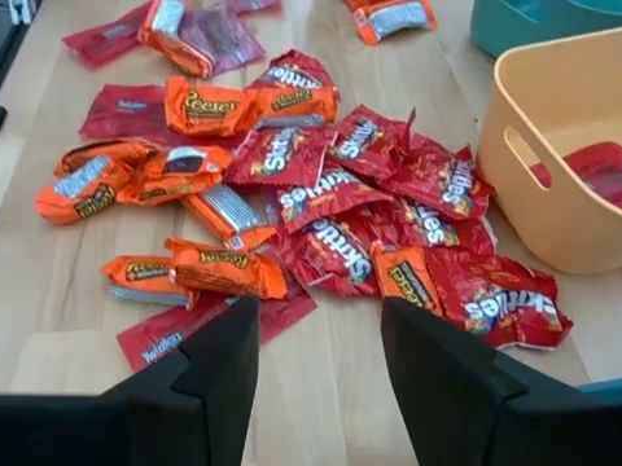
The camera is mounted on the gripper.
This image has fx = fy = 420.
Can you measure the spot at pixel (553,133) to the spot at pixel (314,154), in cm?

approximately 19.6 cm

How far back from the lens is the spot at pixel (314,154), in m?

approximately 0.298 m

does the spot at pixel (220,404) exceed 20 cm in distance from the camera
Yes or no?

no

